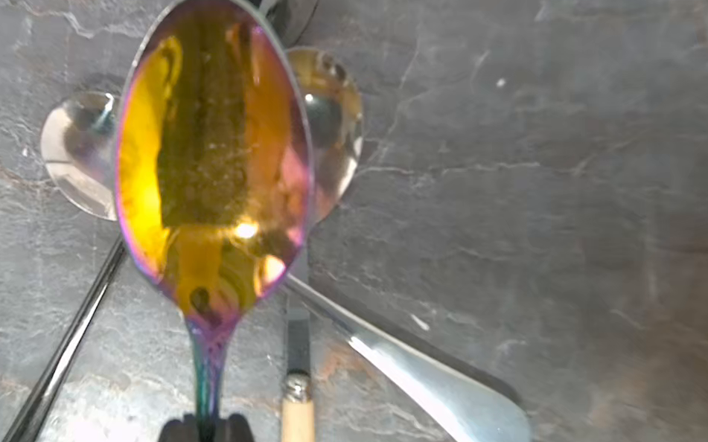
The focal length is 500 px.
(1) Point (609, 405) farther than point (69, 228) by?
1: 2.8 centimetres
2: 5.6 centimetres
3: 11.1 centimetres
4: 21.9 centimetres
Solution: 1
(2) Distance of point (61, 145) from the lens?
1: 8.7 centimetres
2: 14.4 centimetres
3: 23.9 centimetres
4: 5.3 centimetres
Solution: 2
(3) the depth at point (345, 274)?
1: 16.3 centimetres
2: 34.0 centimetres
Solution: 1
(4) I'd like the distance from the camera to point (27, 161).
1: 7.9 centimetres
2: 14.5 centimetres
Solution: 2
